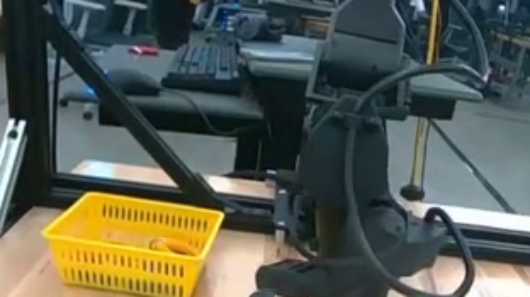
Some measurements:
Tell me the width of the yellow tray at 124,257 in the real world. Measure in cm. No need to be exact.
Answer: Approximately 15 centimetres.
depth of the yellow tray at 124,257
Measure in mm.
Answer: I'd estimate 513 millimetres.
